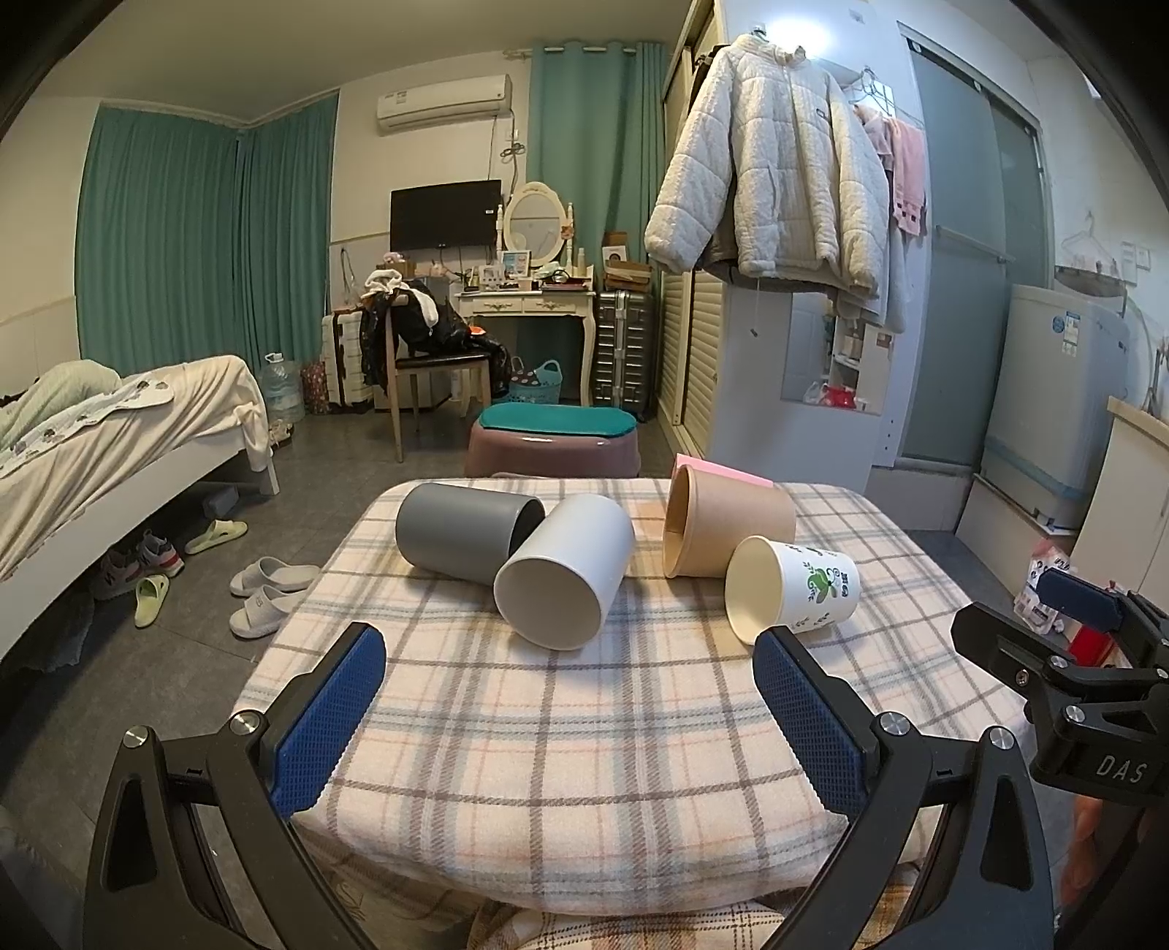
**Question:** Which side of the hanging jacket at pixel (768, 161) do I nudge, right or left, so it ends up farther from the middle of the image?
A. right
B. left
**Answer:** B

**Question:** Sliding the hanging jacket at pixel (768, 161) straight sideways in the image until it meets the grey cup at pixel (461, 532), which direction would it travel: right or left?
A. left
B. right
**Answer:** A

**Question:** If someone said the brown paper cup at pixel (731, 528) is farther from the camera than the hanging jacket at pixel (768, 161), would they be right or wrong?
A. right
B. wrong
**Answer:** B

**Question:** In a top-to-bottom list of what's in the photo, would the grey cup at pixel (461, 532) be placed ahead of the hanging jacket at pixel (768, 161)?
A. no
B. yes
**Answer:** A

**Question:** Suppose the gripper picks items starting from the bottom of the frame and working up. Which of the brown paper cup at pixel (731, 528) or the hanging jacket at pixel (768, 161) does it pick second?
A. the brown paper cup
B. the hanging jacket
**Answer:** B

**Question:** For the hanging jacket at pixel (768, 161) and the grey cup at pixel (461, 532) to be equally far from the camera by moving only the grey cup at pixel (461, 532), should the grey cup at pixel (461, 532) go toward the camera or away from the camera?
A. away from the camera
B. toward the camera
**Answer:** A

